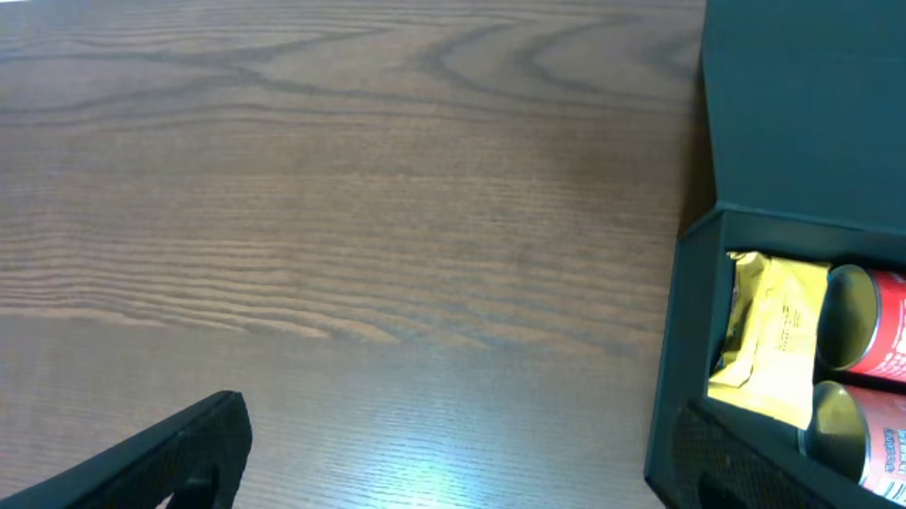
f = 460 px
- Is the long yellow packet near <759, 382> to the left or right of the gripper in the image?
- right
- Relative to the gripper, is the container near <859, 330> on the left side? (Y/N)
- N
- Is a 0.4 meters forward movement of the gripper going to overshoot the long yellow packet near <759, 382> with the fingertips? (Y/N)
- Y
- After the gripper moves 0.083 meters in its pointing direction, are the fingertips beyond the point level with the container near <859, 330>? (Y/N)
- N
